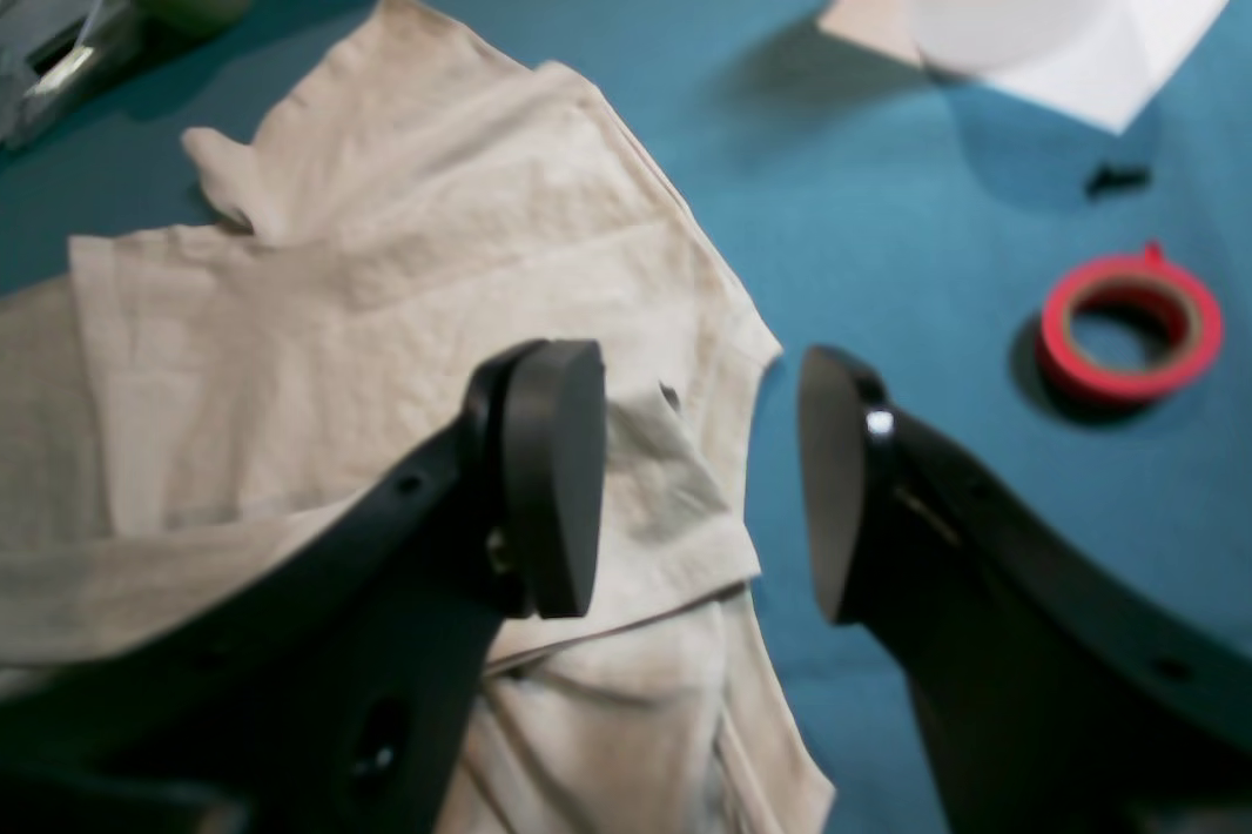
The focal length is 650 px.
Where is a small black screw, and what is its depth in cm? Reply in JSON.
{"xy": [1117, 177], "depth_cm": 23.9}
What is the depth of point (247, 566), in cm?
26.4
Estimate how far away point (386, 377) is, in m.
0.284
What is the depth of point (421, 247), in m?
0.303
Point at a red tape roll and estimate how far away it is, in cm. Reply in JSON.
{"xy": [1128, 328], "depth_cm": 21.8}
